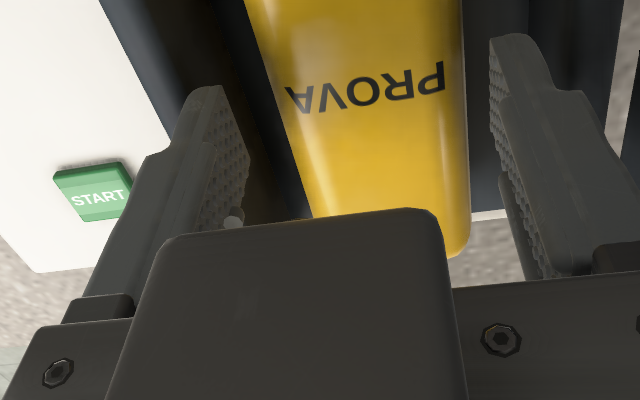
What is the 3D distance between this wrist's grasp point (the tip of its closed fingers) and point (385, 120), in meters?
0.013

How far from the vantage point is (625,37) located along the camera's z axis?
25.7cm

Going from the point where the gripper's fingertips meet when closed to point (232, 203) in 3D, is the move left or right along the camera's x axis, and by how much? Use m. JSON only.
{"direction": "left", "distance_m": 0.035}

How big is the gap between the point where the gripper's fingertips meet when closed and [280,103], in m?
0.026

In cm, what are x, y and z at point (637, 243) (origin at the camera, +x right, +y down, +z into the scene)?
(4.8, 0.7, 8.2)

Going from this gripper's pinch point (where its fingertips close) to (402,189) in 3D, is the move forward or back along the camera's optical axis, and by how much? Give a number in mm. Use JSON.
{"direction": "forward", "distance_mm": 27}

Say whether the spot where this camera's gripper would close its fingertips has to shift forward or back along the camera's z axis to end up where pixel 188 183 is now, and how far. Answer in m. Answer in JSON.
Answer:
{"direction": "back", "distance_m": 0.033}

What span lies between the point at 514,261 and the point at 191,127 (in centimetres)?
29.0

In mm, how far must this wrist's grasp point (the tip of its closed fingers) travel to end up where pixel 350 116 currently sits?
8

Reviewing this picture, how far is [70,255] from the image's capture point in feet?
1.017

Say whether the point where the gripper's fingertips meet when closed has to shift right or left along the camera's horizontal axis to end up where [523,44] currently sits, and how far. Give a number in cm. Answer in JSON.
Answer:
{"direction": "right", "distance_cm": 3.9}

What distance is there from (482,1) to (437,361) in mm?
173

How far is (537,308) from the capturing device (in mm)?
69

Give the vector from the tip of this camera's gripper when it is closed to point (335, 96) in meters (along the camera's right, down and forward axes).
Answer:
(-0.006, -0.003, 0.003)

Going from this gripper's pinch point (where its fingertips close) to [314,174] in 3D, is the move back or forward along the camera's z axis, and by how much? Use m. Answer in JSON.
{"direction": "forward", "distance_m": 0.026}

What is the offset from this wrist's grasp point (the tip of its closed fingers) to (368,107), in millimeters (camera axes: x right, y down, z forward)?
(3, 0, 5)

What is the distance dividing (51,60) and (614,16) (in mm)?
204

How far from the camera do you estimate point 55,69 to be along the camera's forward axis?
0.227m

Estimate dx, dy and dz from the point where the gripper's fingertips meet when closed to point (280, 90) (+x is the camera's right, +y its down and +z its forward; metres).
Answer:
(-0.023, -0.005, 0.007)

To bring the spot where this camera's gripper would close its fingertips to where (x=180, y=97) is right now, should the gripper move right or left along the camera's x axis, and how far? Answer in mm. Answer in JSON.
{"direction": "left", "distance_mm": 51}
